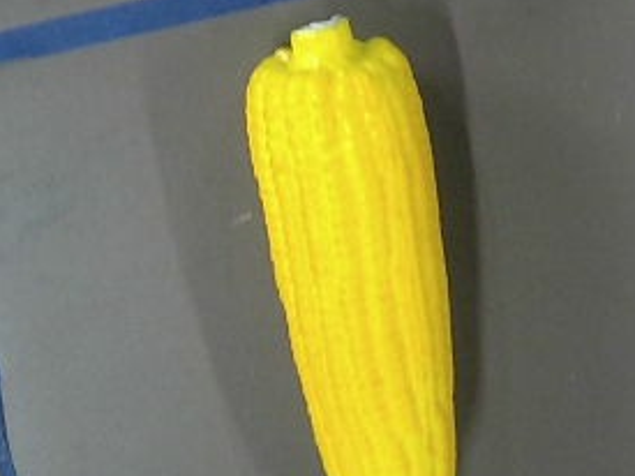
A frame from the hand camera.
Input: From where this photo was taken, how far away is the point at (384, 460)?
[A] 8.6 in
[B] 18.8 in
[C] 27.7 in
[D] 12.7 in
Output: [D]
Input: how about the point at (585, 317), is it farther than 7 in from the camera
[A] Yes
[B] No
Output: [A]
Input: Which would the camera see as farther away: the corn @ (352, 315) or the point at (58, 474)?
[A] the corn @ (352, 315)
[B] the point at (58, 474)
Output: [B]
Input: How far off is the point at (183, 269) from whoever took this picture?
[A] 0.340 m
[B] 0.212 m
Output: [A]
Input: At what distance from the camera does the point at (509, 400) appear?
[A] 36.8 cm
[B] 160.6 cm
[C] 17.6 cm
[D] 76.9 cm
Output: [A]
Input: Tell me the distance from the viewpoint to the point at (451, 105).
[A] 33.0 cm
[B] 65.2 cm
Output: [A]
